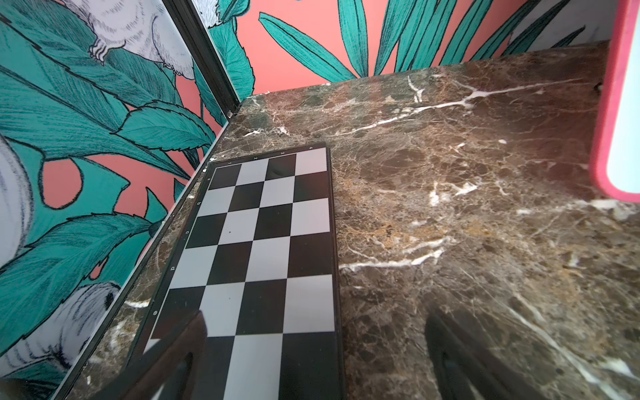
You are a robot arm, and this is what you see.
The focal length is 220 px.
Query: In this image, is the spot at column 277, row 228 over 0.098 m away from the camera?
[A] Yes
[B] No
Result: A
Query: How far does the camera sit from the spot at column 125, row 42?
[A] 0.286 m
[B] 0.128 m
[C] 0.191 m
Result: A
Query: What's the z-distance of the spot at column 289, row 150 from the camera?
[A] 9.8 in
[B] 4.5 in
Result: A
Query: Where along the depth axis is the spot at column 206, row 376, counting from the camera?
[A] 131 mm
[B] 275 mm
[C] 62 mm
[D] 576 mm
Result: A
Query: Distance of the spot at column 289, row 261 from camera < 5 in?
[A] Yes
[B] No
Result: B
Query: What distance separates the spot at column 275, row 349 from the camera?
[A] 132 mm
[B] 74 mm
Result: A
